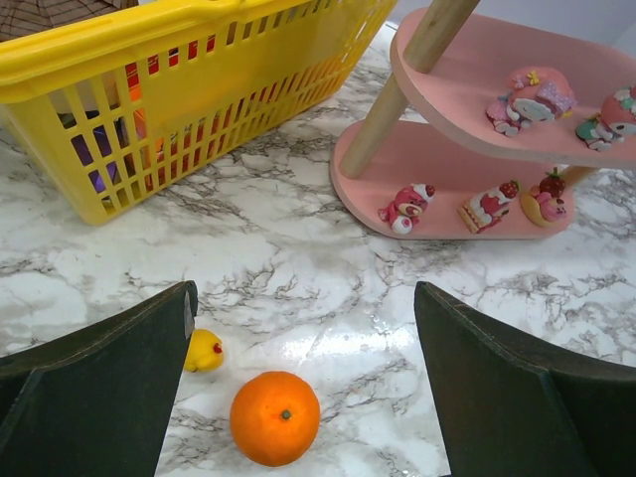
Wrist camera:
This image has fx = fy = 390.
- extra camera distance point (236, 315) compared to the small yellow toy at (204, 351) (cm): 7.4
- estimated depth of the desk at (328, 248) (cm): 46.1
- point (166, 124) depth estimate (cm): 31.7
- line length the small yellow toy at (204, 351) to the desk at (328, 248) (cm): 19.4
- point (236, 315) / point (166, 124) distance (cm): 19.2
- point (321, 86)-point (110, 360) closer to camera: point (110, 360)
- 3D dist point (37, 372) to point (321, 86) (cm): 48.4
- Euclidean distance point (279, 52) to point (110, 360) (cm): 32.7
